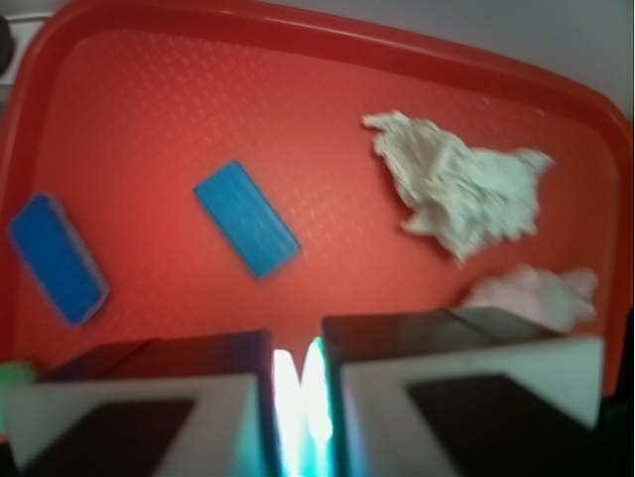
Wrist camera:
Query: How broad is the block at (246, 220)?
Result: 0.029 m
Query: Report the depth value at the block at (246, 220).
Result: 0.176 m
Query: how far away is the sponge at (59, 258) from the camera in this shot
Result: 0.166 m
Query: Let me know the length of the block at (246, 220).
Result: 0.061 m
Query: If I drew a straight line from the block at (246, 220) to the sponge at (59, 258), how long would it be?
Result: 0.102 m
